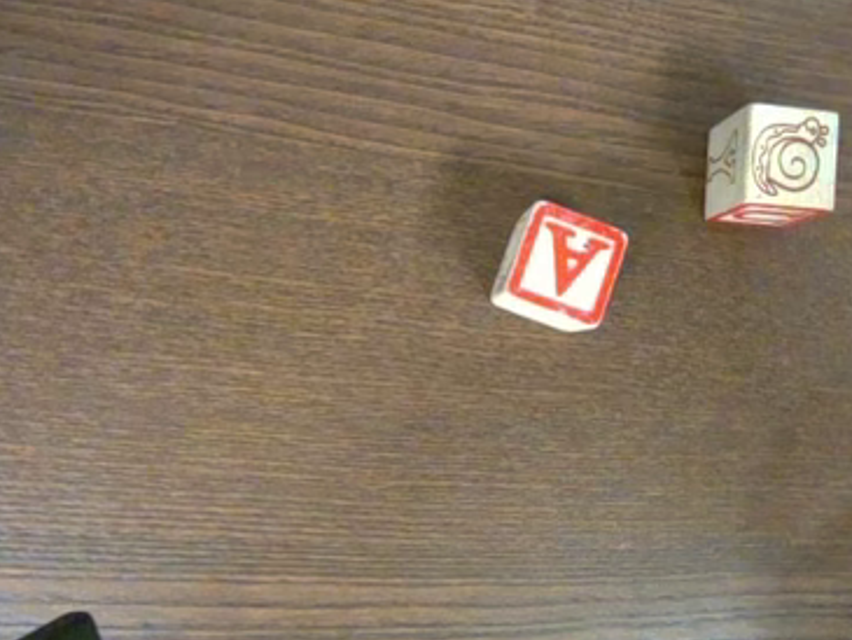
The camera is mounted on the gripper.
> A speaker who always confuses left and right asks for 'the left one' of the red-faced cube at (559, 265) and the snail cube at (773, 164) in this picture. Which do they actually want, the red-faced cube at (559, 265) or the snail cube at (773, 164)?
The snail cube
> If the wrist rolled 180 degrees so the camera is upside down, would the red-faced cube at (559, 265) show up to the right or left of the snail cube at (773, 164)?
Right
